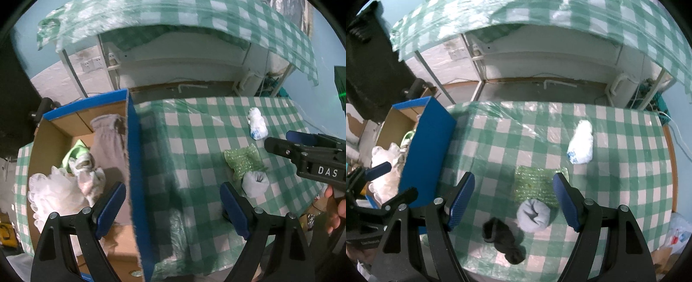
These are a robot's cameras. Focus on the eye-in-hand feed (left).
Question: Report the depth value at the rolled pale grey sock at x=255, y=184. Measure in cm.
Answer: ~21 cm

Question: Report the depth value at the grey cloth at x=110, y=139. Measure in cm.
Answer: ~22 cm

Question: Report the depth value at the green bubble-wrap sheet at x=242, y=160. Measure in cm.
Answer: ~26 cm

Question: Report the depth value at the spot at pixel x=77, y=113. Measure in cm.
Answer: ~22 cm

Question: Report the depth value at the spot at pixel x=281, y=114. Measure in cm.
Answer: ~35 cm

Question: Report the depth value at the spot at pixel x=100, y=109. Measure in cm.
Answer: ~22 cm

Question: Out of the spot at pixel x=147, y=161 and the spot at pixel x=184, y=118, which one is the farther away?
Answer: the spot at pixel x=184, y=118

